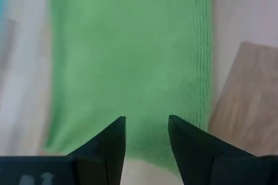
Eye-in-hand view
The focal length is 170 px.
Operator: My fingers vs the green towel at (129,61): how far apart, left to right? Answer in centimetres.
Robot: 1.1 cm left.
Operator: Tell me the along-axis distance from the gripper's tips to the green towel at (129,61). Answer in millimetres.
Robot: Roughly 59 mm.
